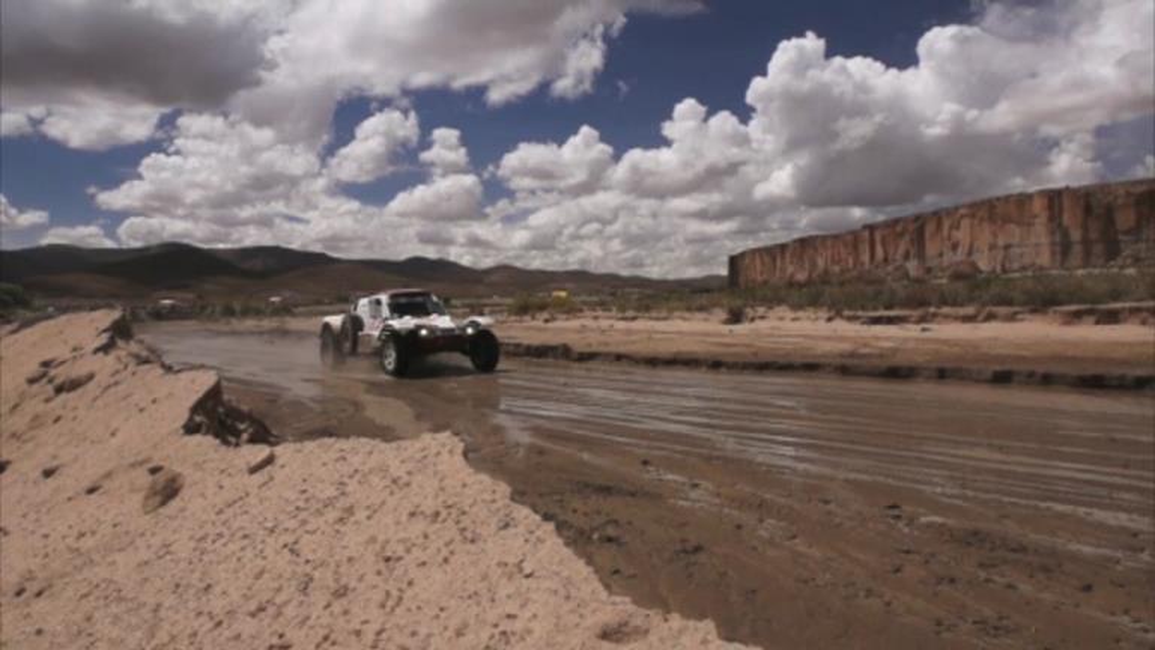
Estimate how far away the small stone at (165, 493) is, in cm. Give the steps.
Edges: (173, 469), (148, 513)
True span ≈ 31.5 cm
Apparent span = √((173 − 148)² + (513 − 469)²) = 51 px
Focal length ≈ 870 px
Distance = focal length × true span ÷ apparent span = 870 × 31.5 ÷ 51 = 537.4 cm
